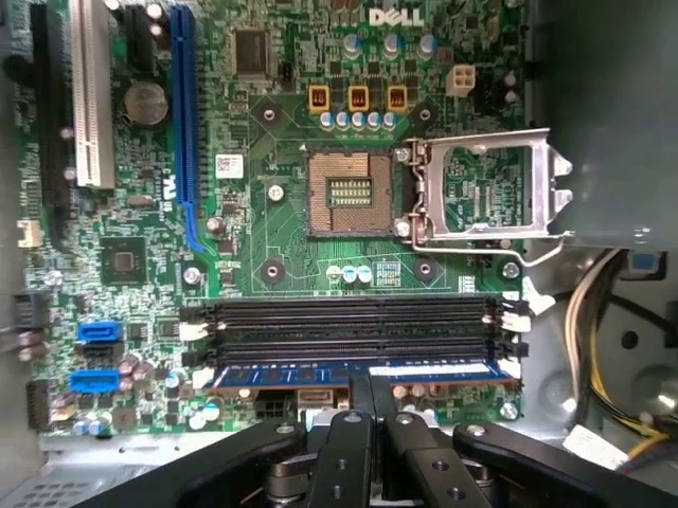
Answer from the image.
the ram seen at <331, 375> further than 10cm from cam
Yes.

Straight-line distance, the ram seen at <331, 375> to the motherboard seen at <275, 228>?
7.5cm.

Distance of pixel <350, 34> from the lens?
19.2cm.

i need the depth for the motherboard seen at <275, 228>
20.4cm.

